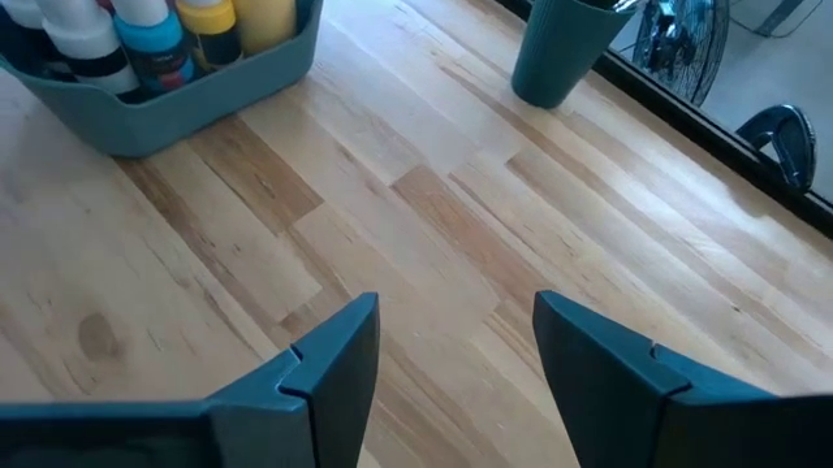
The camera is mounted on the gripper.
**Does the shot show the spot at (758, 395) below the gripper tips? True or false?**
true

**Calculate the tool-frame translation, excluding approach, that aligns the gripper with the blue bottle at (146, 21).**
left by 17.2 centimeters and up by 8.7 centimeters

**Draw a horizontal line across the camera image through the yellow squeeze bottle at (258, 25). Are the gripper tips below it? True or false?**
true

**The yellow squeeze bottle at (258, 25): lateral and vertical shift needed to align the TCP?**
left by 12.8 centimeters and up by 9.0 centimeters

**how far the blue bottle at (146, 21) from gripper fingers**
26.0 centimeters

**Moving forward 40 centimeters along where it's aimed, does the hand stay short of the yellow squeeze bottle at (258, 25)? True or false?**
false

